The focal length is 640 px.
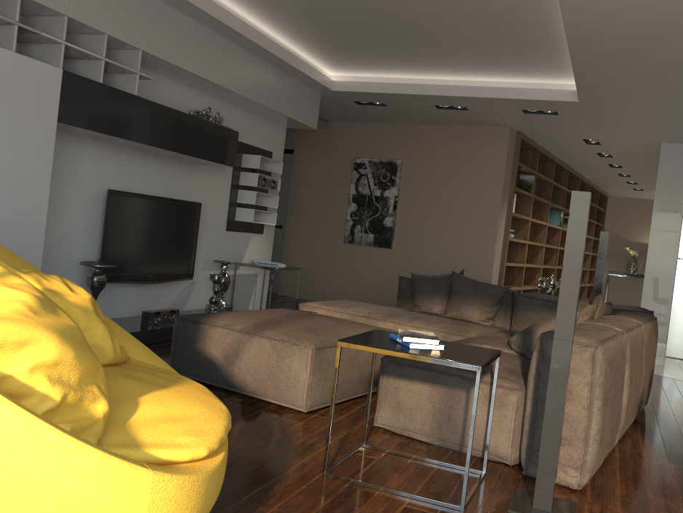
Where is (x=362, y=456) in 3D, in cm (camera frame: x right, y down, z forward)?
(10, 91, 290)

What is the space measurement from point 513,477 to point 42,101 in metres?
3.35

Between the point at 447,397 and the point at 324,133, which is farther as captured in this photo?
the point at 324,133

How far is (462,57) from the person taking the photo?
5.64 meters

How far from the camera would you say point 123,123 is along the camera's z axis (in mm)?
4528

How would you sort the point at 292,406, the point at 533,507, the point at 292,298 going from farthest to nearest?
the point at 292,298
the point at 292,406
the point at 533,507

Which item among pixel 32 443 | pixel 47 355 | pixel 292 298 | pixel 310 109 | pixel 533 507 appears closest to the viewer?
pixel 32 443

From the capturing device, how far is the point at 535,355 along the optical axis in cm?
283

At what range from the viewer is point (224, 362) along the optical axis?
12.1ft

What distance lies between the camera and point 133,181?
5233mm

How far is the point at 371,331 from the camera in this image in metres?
2.94

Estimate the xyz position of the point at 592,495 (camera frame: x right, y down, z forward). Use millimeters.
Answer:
(1079, 1034, 2671)

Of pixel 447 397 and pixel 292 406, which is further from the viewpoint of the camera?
pixel 292 406

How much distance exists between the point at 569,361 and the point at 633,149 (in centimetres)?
642

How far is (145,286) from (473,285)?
2.73m

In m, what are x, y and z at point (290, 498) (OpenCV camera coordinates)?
(-0.19, 0.90, 2.40)

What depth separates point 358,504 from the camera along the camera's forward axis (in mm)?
2389

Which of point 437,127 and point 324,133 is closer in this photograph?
point 437,127

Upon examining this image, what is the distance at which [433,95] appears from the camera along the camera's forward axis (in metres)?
6.44

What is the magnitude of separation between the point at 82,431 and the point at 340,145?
749cm

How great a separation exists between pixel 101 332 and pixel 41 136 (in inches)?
84.6

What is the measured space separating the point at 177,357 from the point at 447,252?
462 cm

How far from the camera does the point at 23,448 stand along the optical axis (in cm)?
131
